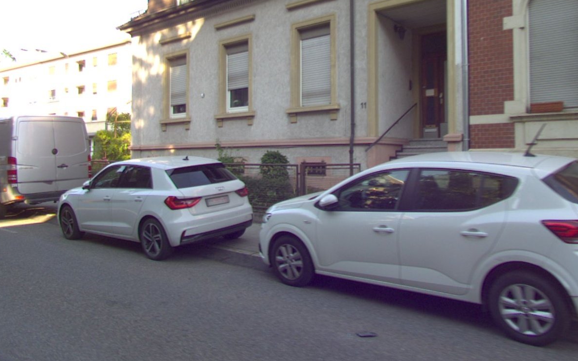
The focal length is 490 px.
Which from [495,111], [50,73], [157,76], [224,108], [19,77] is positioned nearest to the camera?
[495,111]

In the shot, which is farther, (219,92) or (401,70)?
(219,92)

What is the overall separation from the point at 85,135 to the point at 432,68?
8921 mm

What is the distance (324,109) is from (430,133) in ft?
9.00

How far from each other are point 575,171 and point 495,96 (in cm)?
533

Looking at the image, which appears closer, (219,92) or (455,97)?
(455,97)

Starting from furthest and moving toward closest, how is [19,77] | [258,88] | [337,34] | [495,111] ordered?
1. [19,77]
2. [258,88]
3. [337,34]
4. [495,111]

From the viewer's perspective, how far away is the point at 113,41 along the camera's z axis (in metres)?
47.4

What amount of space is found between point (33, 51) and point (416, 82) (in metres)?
64.3

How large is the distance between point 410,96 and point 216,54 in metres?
5.75

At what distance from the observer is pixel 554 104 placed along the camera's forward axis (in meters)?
8.52

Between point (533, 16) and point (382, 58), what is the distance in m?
3.21

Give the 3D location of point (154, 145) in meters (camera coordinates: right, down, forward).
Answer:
(-4.47, -1.13, 16.11)

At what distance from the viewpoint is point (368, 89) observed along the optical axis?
1087 cm

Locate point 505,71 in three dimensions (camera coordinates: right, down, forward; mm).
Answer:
(3999, -1969, 8984)

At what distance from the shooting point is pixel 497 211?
4.29 meters

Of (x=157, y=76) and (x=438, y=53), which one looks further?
(x=157, y=76)

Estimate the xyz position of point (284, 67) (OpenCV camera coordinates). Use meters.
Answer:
(-0.12, -2.84, 12.42)

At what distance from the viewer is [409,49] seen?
12057mm

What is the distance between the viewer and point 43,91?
5685 centimetres

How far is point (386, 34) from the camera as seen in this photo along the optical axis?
11143 mm

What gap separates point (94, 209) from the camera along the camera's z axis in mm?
8064

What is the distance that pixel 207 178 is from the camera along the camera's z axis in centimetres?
720
